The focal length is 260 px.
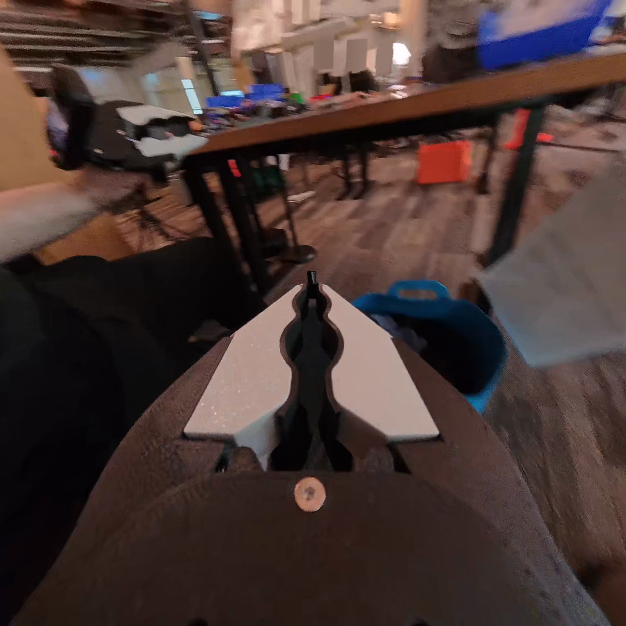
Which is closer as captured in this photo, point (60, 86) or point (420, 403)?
point (420, 403)

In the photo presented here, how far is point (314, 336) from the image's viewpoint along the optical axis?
44.3 centimetres

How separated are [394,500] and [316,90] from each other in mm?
4982

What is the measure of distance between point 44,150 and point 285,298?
2.952ft

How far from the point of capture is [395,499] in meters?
0.05

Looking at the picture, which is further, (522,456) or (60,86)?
(522,456)

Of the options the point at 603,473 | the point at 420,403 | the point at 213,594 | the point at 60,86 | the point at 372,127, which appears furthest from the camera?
the point at 603,473

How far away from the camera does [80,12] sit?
4.75 meters

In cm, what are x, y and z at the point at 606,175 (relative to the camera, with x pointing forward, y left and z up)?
(47.2, -52.8, 24.8)

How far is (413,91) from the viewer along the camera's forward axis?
46.7cm

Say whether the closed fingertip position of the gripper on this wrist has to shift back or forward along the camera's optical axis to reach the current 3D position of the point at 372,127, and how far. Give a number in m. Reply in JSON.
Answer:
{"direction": "forward", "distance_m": 0.349}

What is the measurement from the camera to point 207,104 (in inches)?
40.35

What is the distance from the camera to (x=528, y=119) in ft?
2.01

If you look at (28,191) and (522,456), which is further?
(522,456)

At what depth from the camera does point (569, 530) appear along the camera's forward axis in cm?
54.5

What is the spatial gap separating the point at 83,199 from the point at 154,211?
12.101 feet

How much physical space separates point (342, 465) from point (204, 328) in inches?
20.11

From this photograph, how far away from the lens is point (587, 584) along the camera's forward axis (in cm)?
47.4

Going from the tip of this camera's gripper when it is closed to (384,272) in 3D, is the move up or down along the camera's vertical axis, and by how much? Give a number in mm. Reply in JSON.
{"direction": "up", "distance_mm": 209}

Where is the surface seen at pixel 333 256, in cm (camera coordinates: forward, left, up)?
(168.4, -13.1, 36.1)

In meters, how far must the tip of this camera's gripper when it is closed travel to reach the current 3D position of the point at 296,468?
0.71

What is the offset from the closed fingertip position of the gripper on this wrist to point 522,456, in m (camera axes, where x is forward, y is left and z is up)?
(0.508, -0.527, -0.377)

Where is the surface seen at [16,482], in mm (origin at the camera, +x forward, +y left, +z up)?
(204, 230, -131)

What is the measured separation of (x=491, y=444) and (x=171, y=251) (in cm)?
60.1

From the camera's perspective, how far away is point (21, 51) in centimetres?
455.6

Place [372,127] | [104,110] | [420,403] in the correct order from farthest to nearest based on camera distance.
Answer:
[372,127] > [104,110] > [420,403]

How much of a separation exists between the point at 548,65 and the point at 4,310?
0.70 m
